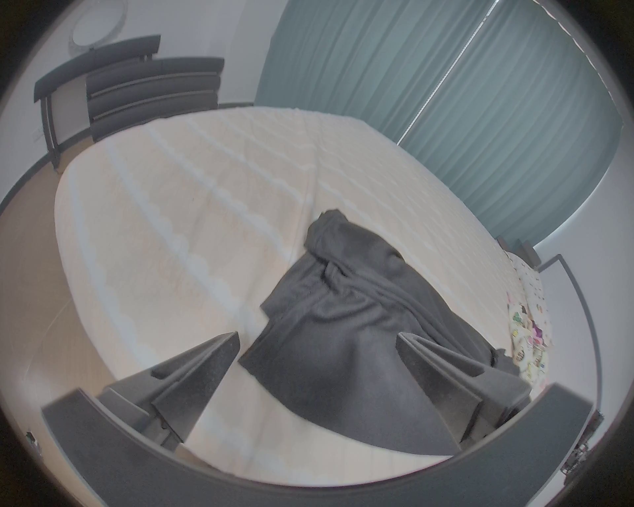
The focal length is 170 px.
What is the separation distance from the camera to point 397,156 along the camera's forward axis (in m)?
0.658

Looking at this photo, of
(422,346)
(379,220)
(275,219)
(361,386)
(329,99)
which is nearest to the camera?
(422,346)

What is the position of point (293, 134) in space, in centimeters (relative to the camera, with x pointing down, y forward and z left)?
(-28.7, 36.2, 5.3)

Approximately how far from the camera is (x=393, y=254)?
0.687 feet

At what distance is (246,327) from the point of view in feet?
0.390

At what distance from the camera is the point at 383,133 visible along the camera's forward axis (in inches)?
47.47

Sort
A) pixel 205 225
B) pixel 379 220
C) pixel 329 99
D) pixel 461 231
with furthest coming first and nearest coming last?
pixel 329 99 → pixel 461 231 → pixel 379 220 → pixel 205 225

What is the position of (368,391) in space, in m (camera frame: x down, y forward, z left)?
(0.121, 0.122, -0.046)

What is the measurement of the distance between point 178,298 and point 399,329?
8.11 inches

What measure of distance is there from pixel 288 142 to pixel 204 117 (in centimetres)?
19.5

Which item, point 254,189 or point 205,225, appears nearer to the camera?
point 205,225

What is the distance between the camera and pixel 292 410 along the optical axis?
0.097 meters

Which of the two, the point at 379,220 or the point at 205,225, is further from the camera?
the point at 379,220

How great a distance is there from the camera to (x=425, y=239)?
1.030ft

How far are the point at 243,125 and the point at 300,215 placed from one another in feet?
0.946

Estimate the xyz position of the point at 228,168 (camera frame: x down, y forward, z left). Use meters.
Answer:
(-0.118, 0.207, 0.122)

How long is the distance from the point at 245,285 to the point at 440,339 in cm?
23.2

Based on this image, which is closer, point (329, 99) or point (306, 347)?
point (306, 347)

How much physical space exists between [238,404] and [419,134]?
1686 mm

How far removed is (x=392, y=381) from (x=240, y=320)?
14.8cm

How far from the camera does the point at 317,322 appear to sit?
140mm

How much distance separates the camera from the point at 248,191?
0.197 metres

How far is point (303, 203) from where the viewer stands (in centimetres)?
22.1
